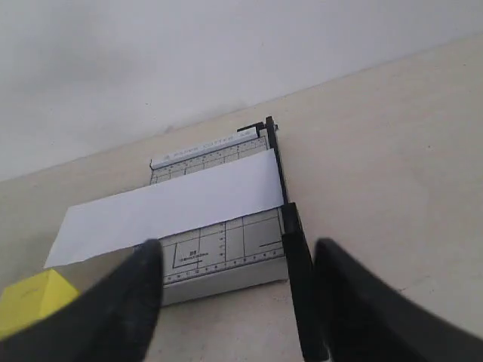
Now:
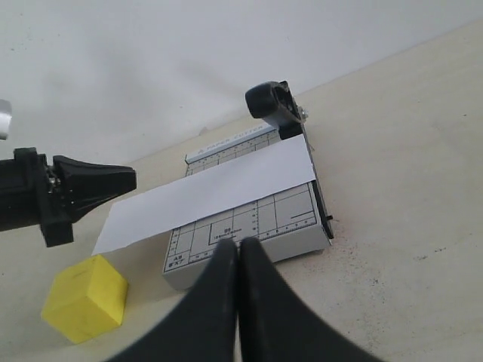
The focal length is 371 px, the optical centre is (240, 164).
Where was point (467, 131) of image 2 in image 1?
[431, 165]
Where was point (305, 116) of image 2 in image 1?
[276, 128]
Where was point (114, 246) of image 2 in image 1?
[70, 258]
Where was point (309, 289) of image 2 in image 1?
[272, 321]
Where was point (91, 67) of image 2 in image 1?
[50, 54]
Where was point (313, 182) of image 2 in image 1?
[282, 208]
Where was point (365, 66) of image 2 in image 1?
[337, 79]
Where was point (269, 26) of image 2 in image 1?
[245, 30]
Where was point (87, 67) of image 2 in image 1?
[45, 54]
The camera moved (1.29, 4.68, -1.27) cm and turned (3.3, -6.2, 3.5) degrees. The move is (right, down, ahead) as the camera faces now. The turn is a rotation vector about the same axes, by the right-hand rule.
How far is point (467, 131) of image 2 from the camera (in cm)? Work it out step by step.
Same point in image 1: (431, 165)
Lens distortion: small
With the camera's turn undone = (431, 165) rotated by (-3.3, 6.2, -3.5) degrees = (486, 173)
Parallax in y = 173 - 131 = 42 px
Pixels from centre = 173 - 164 = 9 px
Depth = (focal length * move down - pixels from centre * move ahead) / parallax = (371 * 4.68 - 9 * (-1.27)) / 42 = (1736.28 - (-11.43)) / 42 = 1747.71 / 42 = 41.6 cm
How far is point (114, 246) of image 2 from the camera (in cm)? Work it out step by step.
Same point in image 1: (70, 258)
Lens distortion: small
With the camera's turn undone = (70, 258) rotated by (-3.3, 6.2, -3.5) degrees = (120, 286)
Parallax in y = 286 - 246 = 40 px
Pixels from centre = 286 - 164 = 122 px
Depth = (focal length * move down - pixels from centre * move ahead) / parallax = (371 * 4.68 - 122 * (-1.27)) / 40 = (1736.28 - (-154.94)) / 40 = 1891.22 / 40 = 47.3 cm
